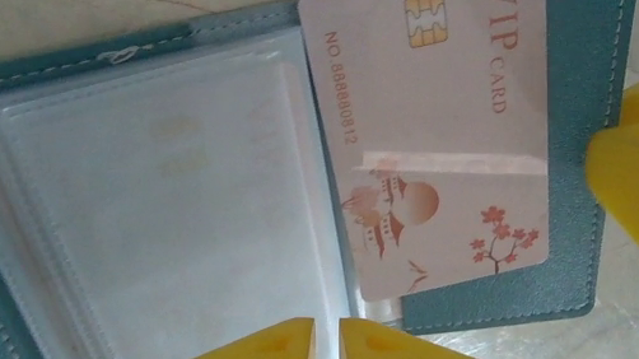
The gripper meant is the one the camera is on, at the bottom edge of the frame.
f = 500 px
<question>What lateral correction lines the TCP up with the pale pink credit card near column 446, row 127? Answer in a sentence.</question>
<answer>Relative to the jaws, the side-to-side position of the pale pink credit card near column 446, row 127 is 0.03 metres right.</answer>
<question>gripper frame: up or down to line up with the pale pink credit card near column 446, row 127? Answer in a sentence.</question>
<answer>In the gripper's own frame, pointing straight at the pale pink credit card near column 446, row 127 requires the gripper to move up.</answer>
